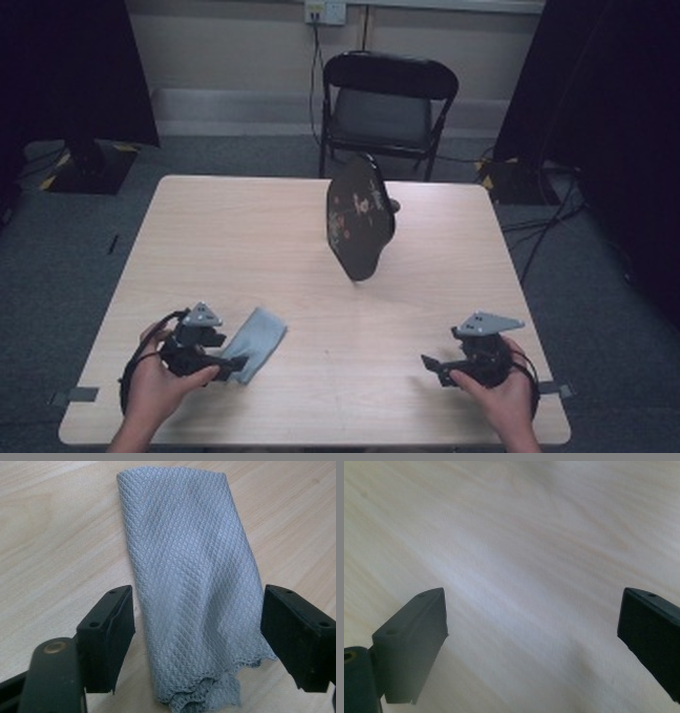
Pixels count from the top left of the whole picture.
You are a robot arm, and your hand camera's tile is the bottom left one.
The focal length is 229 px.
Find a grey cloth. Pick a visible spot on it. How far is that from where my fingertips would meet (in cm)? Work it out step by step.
Where the fingertips would meet: at (195, 602), depth ≈ 11.4 cm
Grey cloth: at (192, 582), depth ≈ 12.3 cm
Forward = object depth − fingertip depth = 12.3 − 11.4 = 0.9 cm
Right of the fingertips ≈ -0.1 cm
Down from the fingertips ≈ -1.0 cm
Distance = √(forward² + right² + down²) = √(0.9² + (-0.1)² + (-1.0)²) = 1.3 cm
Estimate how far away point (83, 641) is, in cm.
6.4
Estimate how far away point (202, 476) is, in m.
0.148
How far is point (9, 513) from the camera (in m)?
0.137
